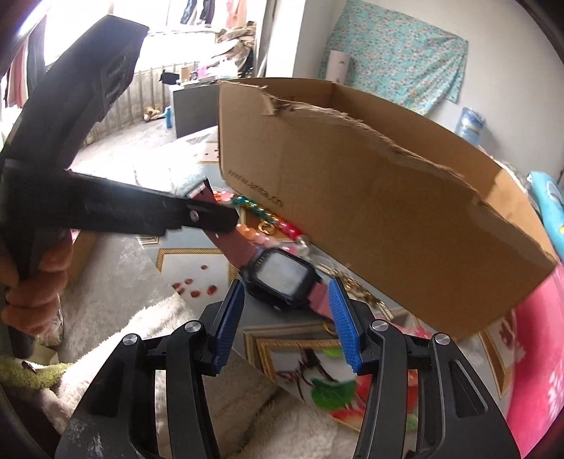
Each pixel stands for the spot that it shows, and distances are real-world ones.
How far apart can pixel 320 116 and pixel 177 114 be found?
5.175 feet

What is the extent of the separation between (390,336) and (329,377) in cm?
7.0

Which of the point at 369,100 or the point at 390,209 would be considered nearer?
the point at 390,209

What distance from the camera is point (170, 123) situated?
154.4cm

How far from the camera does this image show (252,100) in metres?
0.161

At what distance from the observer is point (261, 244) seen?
175 mm

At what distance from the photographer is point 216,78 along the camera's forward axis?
1.268 m

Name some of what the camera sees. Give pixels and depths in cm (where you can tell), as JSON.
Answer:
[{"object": "gold chain", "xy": [356, 286]}, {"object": "pink strap", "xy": [234, 247], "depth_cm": 14.1}, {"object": "black digital watch", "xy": [282, 277], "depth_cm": 14.2}]

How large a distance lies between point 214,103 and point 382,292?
1.648 meters

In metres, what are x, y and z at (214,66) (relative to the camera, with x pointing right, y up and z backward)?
(-0.665, 1.496, -1.447)

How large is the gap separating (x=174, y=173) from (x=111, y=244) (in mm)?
871

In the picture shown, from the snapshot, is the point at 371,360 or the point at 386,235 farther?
the point at 386,235

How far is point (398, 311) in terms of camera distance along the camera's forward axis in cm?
14.6

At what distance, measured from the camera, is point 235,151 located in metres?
0.210

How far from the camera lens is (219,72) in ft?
4.357

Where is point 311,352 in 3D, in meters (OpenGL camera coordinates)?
(0.015, -0.076, -0.122)

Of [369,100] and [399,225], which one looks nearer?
[399,225]

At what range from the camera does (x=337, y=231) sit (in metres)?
0.166
